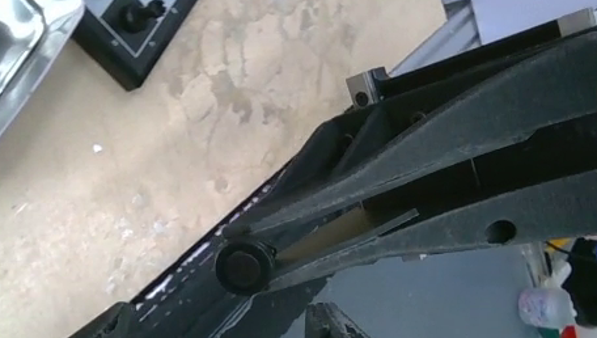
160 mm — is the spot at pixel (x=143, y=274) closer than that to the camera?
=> no
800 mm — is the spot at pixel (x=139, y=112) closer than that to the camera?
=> yes
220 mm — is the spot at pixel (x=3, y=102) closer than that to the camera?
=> no
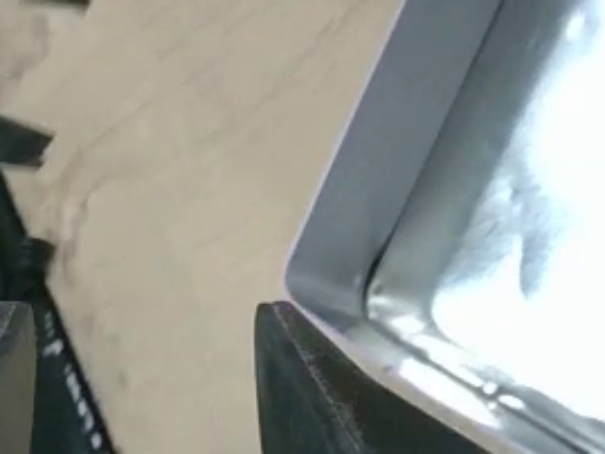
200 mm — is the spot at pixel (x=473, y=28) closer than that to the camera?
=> no
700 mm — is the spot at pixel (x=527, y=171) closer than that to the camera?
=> yes
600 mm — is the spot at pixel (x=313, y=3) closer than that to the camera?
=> yes
